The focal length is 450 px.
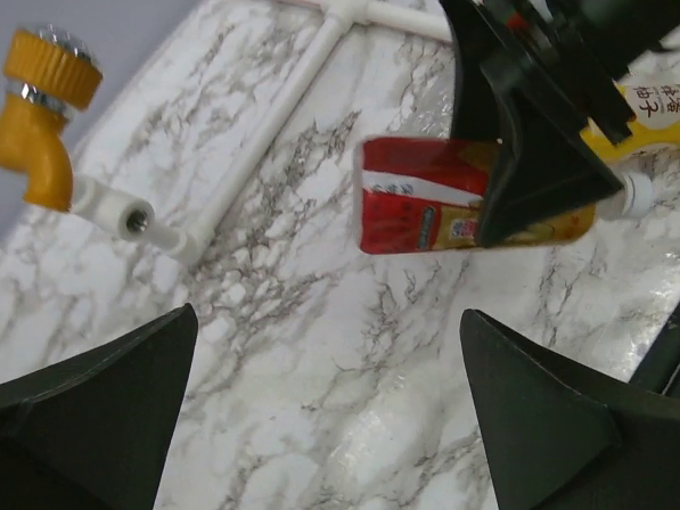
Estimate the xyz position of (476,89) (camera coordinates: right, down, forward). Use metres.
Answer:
(0.079, -0.096, 0.259)

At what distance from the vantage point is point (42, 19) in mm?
539

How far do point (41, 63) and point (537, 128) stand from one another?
0.746 feet

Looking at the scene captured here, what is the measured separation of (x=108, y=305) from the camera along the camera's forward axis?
53.6 centimetres

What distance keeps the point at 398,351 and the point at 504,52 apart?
1.013 feet

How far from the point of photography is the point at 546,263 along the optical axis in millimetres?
421

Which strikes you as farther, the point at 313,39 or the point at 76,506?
the point at 313,39

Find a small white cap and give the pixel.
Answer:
(638, 197)

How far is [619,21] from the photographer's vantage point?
0.594 feet

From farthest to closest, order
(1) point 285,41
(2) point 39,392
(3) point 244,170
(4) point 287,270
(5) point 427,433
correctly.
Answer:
(1) point 285,41 > (3) point 244,170 > (4) point 287,270 > (5) point 427,433 > (2) point 39,392

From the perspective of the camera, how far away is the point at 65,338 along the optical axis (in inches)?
21.17

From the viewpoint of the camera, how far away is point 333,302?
464 millimetres

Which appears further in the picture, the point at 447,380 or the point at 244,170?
the point at 244,170

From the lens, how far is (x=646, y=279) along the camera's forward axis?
39.4cm

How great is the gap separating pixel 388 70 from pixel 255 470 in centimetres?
46.8

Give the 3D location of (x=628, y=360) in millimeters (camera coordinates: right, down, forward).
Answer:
(250, 91, 377)

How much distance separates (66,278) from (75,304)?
0.042 meters

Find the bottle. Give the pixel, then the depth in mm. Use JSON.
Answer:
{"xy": [417, 197], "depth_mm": 244}

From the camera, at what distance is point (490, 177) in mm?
234
